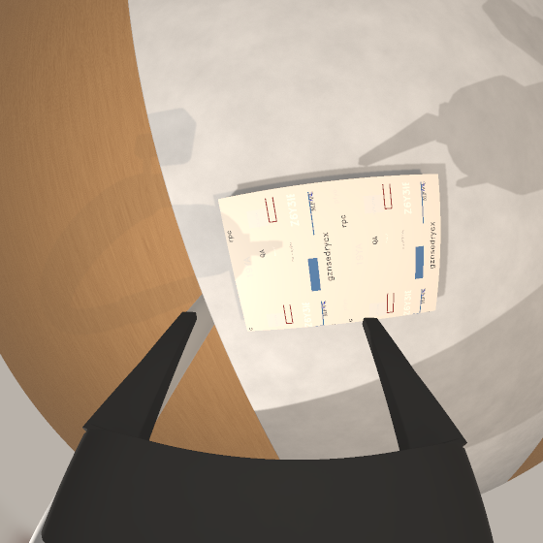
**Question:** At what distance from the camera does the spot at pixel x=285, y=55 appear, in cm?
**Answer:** 18.3 centimetres.

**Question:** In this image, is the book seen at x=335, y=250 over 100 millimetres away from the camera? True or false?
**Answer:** True.

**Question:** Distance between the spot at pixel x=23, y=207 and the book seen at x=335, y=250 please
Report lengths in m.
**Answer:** 2.054 metres.

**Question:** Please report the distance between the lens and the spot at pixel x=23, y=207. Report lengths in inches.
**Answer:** 45.3 inches.

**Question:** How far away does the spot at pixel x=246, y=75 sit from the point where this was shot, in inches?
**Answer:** 7.7 inches.

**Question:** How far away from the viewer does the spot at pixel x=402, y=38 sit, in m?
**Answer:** 0.156 metres.

